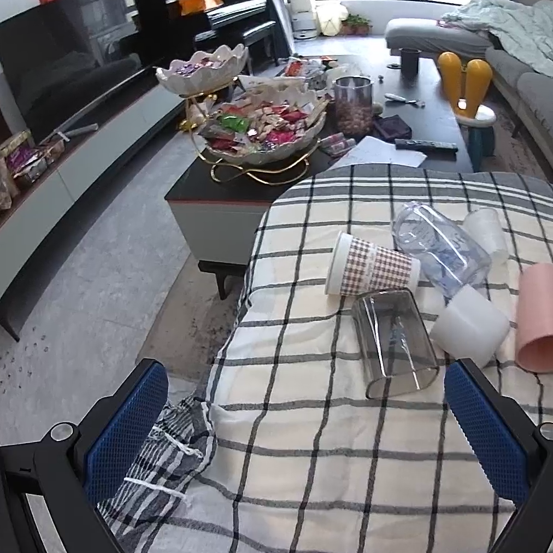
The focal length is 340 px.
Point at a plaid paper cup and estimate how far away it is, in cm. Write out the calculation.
Position in the image: (359, 268)
Opposite edges: (331, 262), (418, 281)
Size in the image = √((418 - 331)² + (281 - 262)²) = 89 px
Physical size ≈ 9.2 cm
Distance from the camera = focal length · physical size / size in the image = 340 · 9.2 / 89 = 35.1 cm
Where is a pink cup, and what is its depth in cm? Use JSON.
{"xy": [548, 335], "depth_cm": 24.5}
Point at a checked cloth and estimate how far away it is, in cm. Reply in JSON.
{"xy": [326, 495], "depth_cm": 24.0}
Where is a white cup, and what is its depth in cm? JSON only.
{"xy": [472, 328], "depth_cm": 27.6}
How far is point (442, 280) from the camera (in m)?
0.343
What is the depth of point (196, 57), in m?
0.628
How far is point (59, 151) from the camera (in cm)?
112.9
